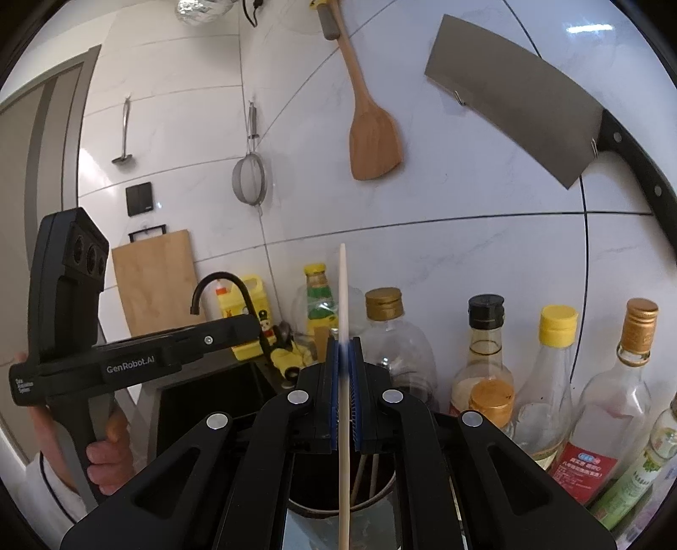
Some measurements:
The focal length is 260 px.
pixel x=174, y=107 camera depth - 0.582 m
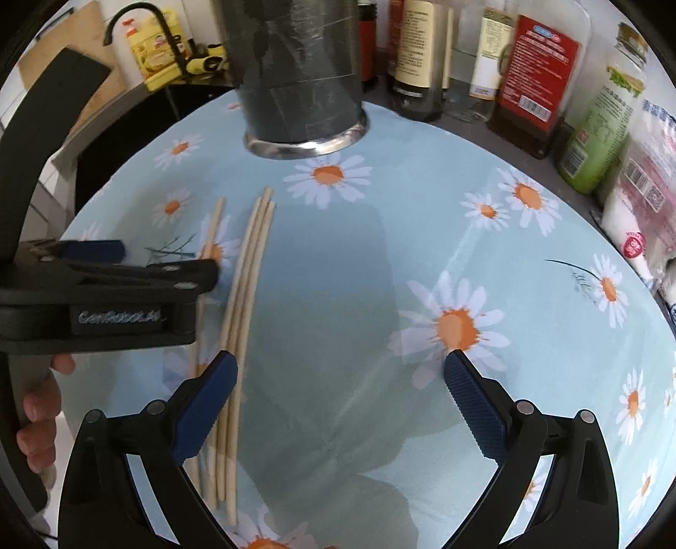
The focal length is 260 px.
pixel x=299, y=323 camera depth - 0.128 m
